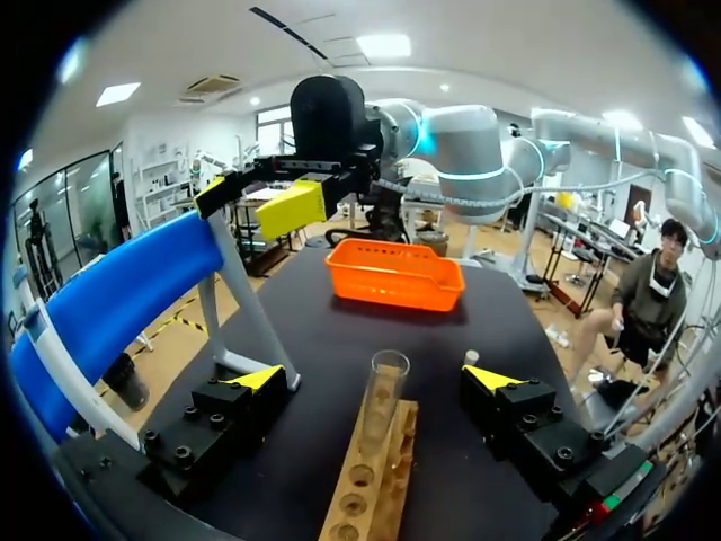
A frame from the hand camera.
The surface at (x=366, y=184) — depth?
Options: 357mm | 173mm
173mm
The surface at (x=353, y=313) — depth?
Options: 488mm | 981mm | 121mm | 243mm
488mm
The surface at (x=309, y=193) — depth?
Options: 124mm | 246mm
124mm
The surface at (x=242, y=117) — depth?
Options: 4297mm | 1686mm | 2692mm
4297mm
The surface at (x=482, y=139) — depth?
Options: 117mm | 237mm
237mm
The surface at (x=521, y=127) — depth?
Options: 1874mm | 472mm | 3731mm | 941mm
3731mm
